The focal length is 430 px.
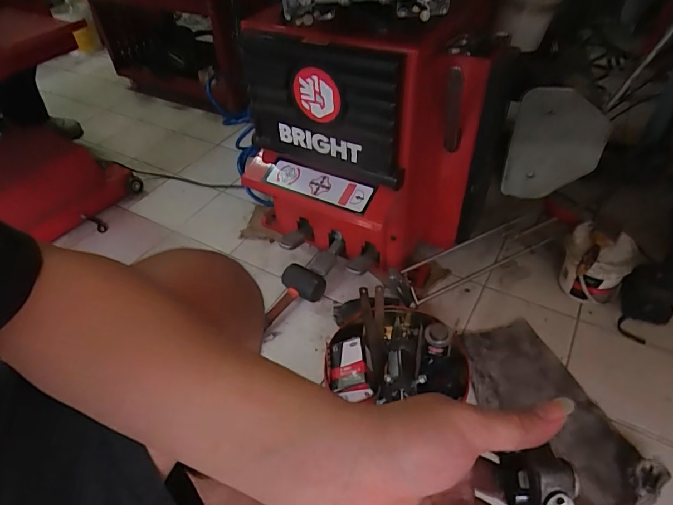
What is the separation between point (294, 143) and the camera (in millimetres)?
863

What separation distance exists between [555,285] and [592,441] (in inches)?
14.29

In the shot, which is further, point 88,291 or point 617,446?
point 617,446

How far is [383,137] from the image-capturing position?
2.493 ft

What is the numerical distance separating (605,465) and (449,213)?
66.4 centimetres

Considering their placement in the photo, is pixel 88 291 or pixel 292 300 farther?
pixel 292 300

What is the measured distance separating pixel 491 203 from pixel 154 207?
970 millimetres

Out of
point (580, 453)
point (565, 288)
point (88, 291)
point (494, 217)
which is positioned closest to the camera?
point (88, 291)

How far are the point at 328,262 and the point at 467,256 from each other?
340mm

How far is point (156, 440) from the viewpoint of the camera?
239 millimetres

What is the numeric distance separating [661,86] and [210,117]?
1425mm

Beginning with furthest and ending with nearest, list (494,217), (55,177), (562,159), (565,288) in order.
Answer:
(55,177)
(494,217)
(565,288)
(562,159)

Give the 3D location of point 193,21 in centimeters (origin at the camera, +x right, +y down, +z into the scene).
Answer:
(-70.6, -114.1, 212.3)

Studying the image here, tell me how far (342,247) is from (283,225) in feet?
0.54

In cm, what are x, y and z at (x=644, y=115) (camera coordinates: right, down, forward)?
(95.5, -42.6, 133.3)

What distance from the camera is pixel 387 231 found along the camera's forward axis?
2.946ft

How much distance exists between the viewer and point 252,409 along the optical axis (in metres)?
0.22

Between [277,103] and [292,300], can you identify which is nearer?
[277,103]

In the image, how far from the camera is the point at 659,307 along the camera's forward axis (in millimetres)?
855

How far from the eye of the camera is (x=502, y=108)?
2.964ft

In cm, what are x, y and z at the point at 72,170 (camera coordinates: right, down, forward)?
(-79.9, -24.9, 130.2)

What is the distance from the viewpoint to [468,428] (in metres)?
0.21

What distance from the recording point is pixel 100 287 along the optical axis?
0.901 ft
